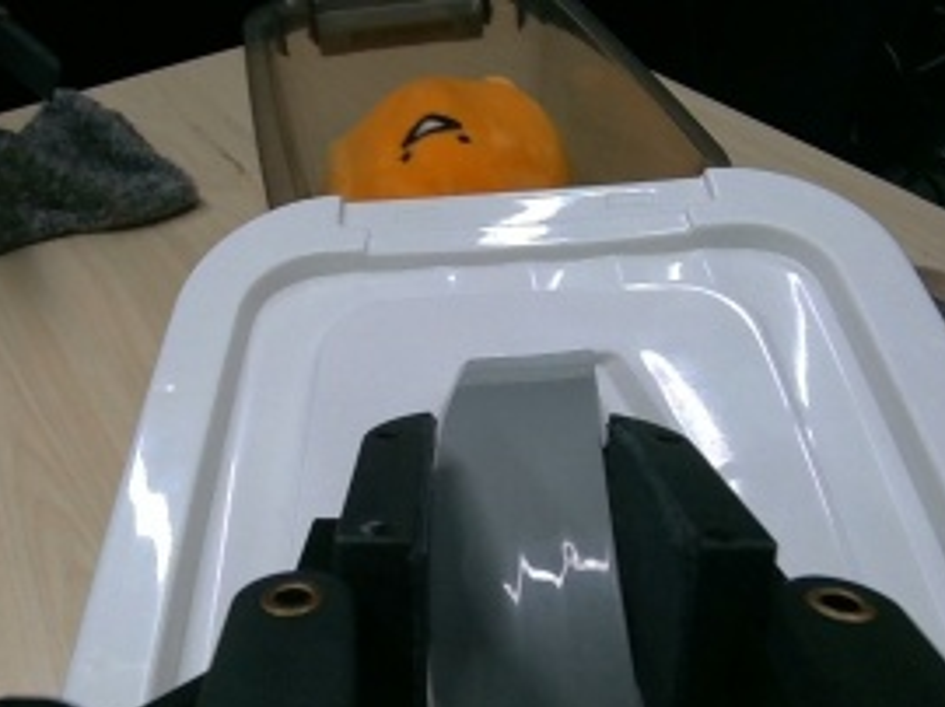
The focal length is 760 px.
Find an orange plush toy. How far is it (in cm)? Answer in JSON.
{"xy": [456, 134], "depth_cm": 32.8}
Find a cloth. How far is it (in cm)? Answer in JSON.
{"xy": [54, 180], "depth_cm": 45.1}
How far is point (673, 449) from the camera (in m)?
0.09
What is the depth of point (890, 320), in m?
0.16
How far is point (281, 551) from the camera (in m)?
0.12
